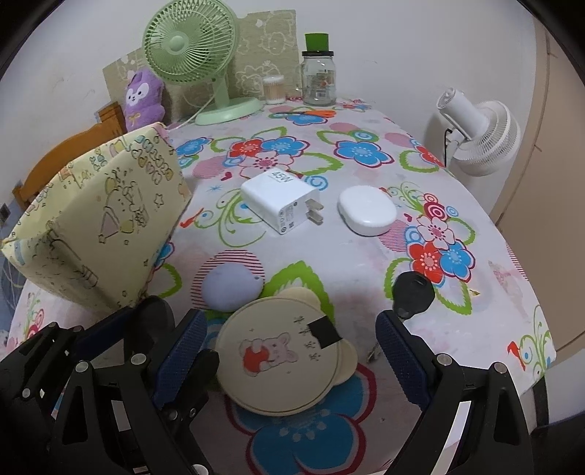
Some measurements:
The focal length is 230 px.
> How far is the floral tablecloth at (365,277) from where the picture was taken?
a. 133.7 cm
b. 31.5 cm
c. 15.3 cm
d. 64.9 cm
c. 15.3 cm
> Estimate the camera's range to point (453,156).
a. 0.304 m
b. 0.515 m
b. 0.515 m
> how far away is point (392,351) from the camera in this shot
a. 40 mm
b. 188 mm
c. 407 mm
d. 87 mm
d. 87 mm
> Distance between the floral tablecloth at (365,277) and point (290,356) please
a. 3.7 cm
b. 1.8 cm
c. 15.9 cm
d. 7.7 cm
d. 7.7 cm
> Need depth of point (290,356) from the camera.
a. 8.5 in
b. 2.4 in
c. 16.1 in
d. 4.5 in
d. 4.5 in
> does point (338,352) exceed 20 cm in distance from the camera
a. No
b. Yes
a. No
